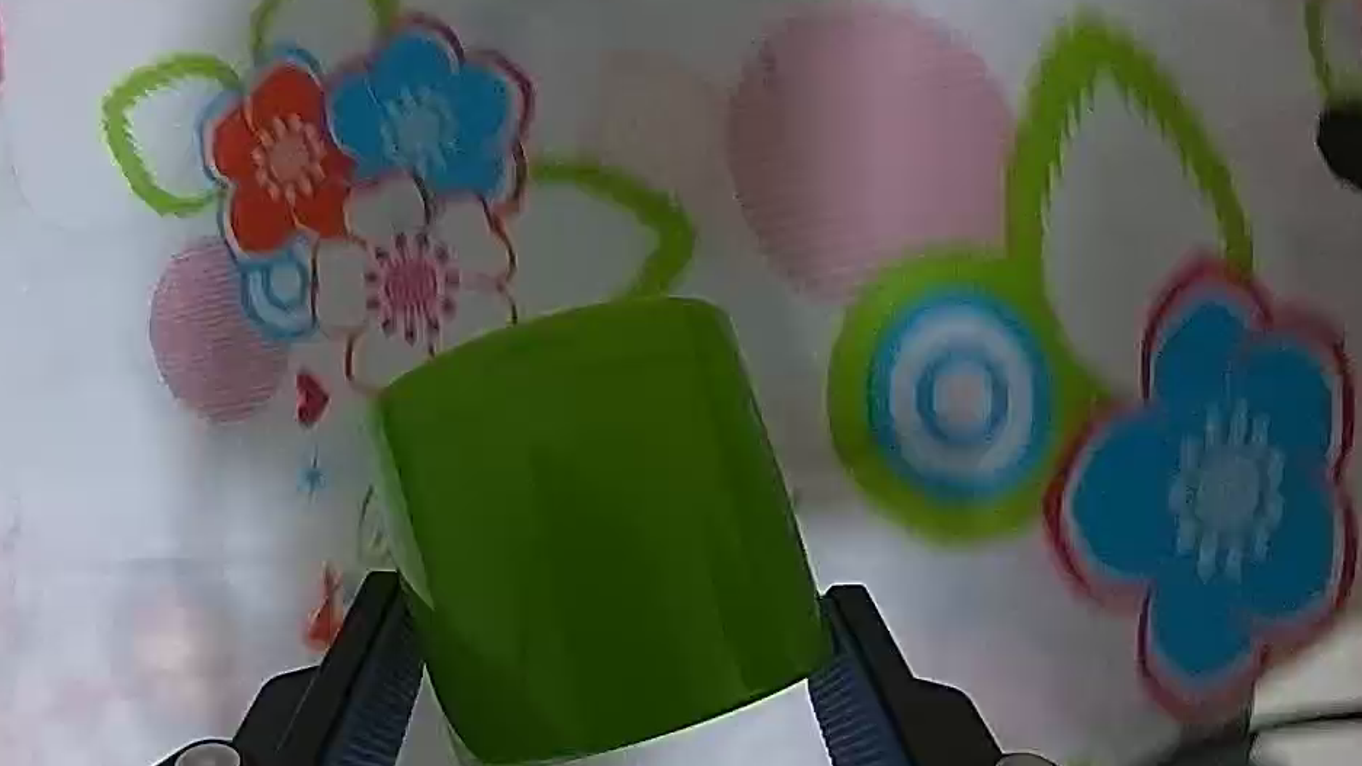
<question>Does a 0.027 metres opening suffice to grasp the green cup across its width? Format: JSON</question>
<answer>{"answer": false}</answer>
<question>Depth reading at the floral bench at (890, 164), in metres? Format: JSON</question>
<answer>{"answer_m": 0.159}</answer>
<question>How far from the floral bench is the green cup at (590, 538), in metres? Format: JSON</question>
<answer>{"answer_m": 0.103}</answer>
